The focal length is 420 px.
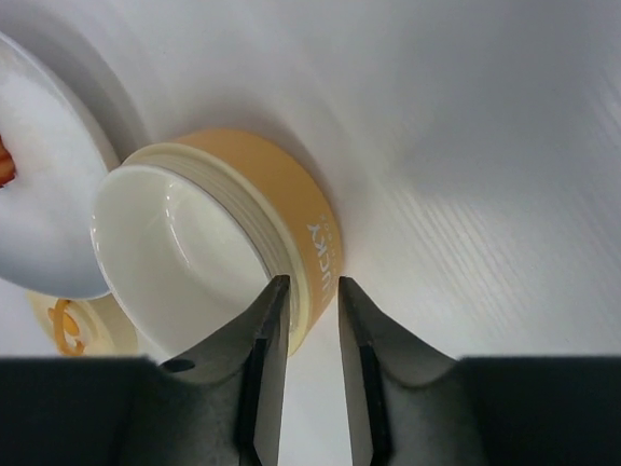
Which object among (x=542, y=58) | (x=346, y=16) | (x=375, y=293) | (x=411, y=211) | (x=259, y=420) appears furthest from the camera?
(x=375, y=293)

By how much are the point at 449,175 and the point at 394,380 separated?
12.1 cm

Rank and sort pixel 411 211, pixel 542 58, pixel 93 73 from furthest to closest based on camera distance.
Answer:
pixel 93 73 → pixel 411 211 → pixel 542 58

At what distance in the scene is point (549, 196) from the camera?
149 millimetres

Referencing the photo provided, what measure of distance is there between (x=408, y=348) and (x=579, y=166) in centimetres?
10.2

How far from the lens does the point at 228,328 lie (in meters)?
0.097

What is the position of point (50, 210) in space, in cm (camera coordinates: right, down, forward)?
(-19.5, -1.7, 31.7)

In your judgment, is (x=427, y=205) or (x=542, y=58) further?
(x=427, y=205)

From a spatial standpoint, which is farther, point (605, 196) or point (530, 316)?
point (530, 316)

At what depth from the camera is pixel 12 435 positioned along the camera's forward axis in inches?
1.24

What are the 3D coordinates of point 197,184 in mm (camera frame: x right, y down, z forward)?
(-41, -17, 154)

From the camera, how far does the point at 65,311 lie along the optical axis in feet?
1.162

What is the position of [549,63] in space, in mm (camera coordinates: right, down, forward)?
(76, -54, 132)

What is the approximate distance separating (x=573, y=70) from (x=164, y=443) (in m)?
0.149

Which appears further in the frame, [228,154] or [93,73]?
[93,73]

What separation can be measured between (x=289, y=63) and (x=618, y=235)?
140mm

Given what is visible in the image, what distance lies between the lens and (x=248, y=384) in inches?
2.83

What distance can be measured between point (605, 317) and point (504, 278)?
0.126 ft

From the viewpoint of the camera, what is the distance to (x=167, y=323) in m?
0.224

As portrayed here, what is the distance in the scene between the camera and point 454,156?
15.9 cm

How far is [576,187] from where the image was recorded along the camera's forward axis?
14.3 cm

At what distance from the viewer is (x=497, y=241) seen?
0.165 metres
